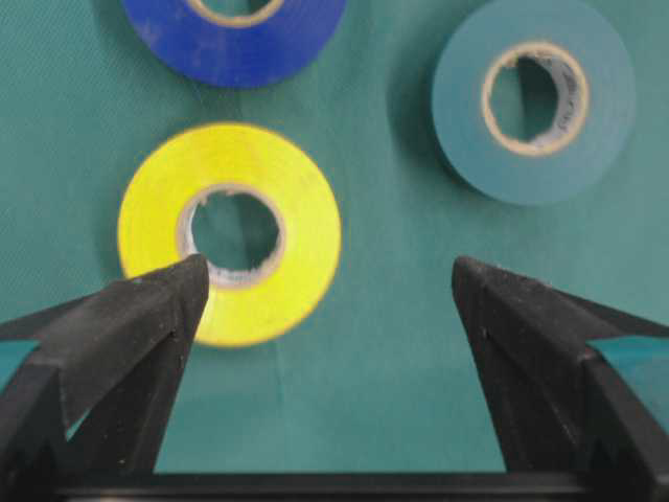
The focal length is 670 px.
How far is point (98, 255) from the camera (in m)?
0.241
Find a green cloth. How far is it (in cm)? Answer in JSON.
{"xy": [370, 387], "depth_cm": 25.6}
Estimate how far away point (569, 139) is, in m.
0.229
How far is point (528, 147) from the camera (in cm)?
22.8
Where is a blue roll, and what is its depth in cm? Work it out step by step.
Position in the image: (545, 169)
Endpoints: (432, 102), (635, 102)
Span in pixels = 635 - 432 = 203 px
Actual span ≈ 7.1 cm
Depth = focal length · actual span / span in pixels = 670 · 7.1 / 203 = 23.4 cm
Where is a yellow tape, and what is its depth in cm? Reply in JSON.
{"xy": [252, 307], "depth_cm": 23.0}
